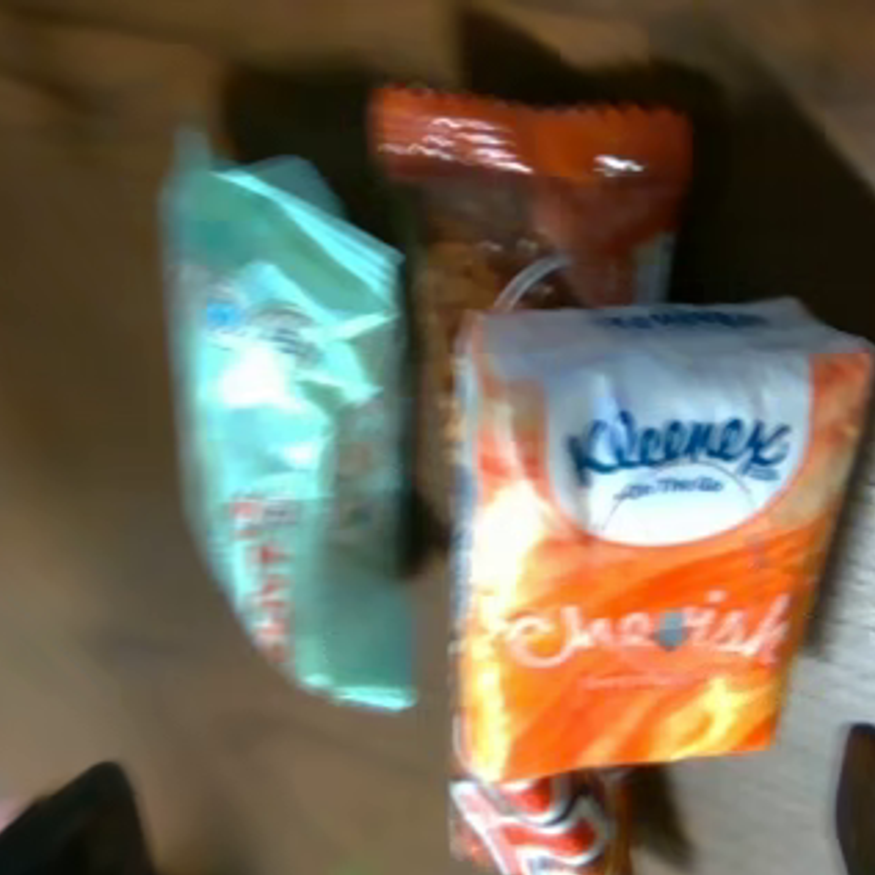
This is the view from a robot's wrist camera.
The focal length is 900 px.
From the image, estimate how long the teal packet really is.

105 mm

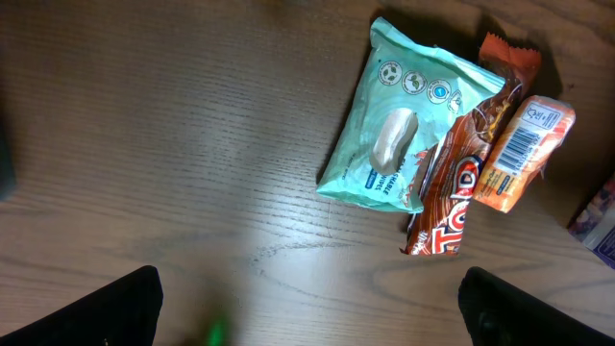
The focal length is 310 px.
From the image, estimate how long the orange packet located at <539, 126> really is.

79 mm

